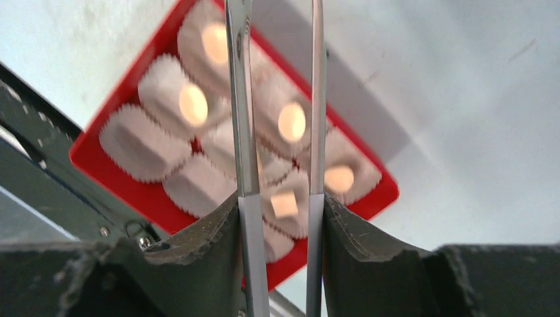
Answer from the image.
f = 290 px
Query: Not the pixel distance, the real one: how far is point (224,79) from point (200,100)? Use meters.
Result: 0.032 meters.
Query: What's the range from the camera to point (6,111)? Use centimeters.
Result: 30.6 centimeters.
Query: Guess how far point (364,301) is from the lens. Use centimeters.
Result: 6.1 centimeters.
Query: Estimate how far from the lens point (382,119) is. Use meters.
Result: 0.296 meters.
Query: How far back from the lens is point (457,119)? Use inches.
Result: 11.6 inches.
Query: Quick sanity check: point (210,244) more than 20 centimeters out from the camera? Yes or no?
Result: No.
